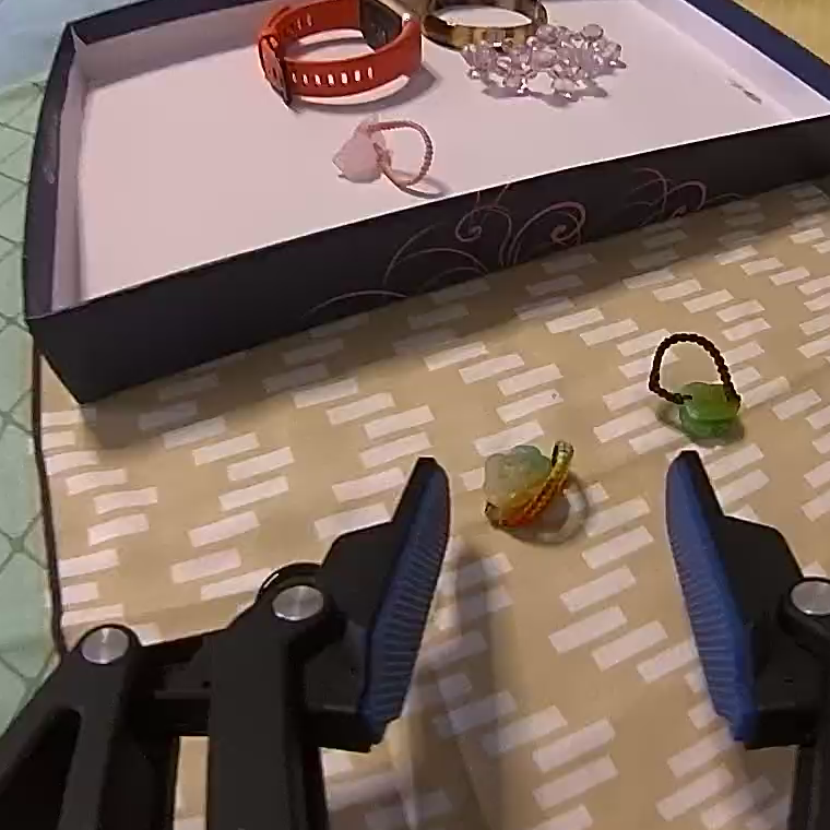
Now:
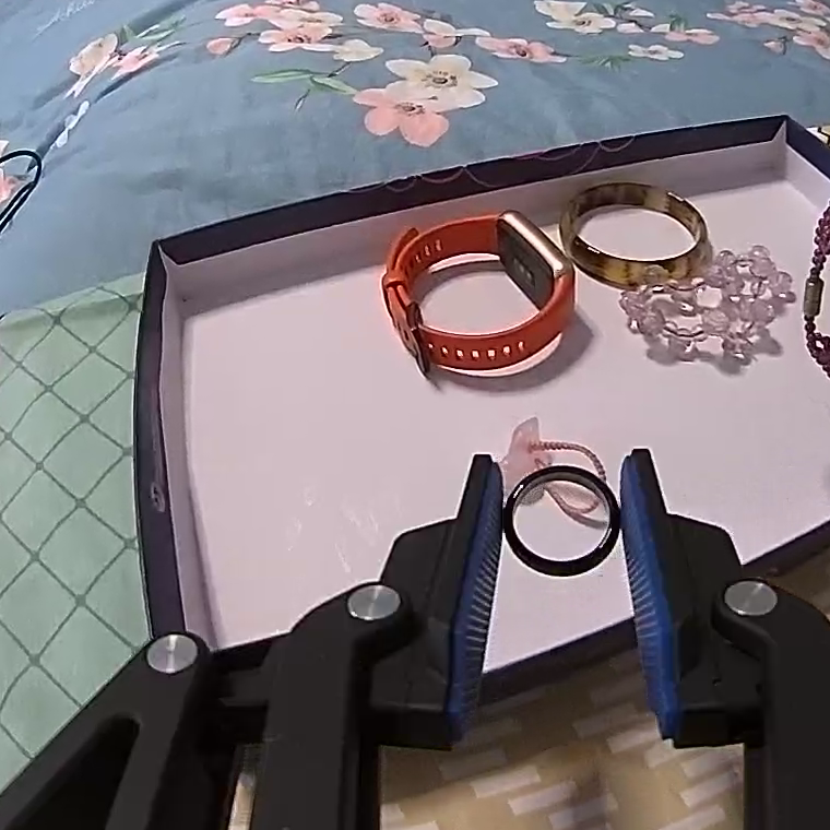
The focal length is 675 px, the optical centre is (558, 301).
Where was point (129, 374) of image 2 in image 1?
[33, 134]
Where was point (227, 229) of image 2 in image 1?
[130, 13]
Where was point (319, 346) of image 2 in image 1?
[200, 95]
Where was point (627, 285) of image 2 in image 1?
[469, 44]
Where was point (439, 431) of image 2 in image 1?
[295, 140]
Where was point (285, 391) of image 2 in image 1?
[167, 125]
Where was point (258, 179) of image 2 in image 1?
hidden
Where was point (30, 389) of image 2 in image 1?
out of view
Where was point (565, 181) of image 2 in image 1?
out of view
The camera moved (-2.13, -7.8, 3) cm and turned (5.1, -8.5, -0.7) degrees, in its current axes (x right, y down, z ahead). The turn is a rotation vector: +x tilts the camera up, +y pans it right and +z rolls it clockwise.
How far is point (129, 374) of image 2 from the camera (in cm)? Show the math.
Same point in image 1: (33, 134)
Lens distortion: too large to triangulate
Estimated depth ≈ 21.5 cm
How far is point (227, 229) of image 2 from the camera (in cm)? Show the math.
Same point in image 1: (130, 13)
Lens distortion: too large to triangulate
Estimated depth ≈ 23.6 cm
